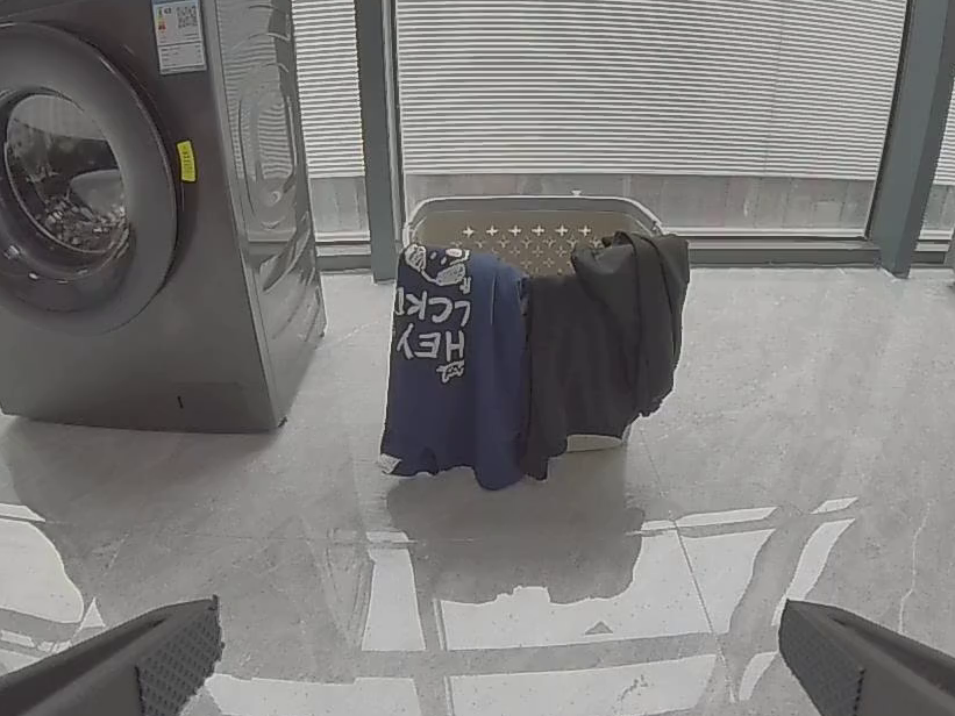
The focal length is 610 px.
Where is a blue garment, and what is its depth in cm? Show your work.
Pixel: (455, 333)
Edge pixels: (390, 361), (524, 373)
Size in pixels = sqrt((524 - 390)**2 + (373 - 361)**2) = 135 px
True size ~ 18.4 cm
Depth = focal length * true size / size in pixels = 610 * 18.4 / 135 = 83.1 cm
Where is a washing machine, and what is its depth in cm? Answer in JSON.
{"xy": [99, 65], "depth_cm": 67.8}
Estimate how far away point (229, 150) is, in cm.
77.9
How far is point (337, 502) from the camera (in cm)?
86.4
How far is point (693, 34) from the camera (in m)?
1.453
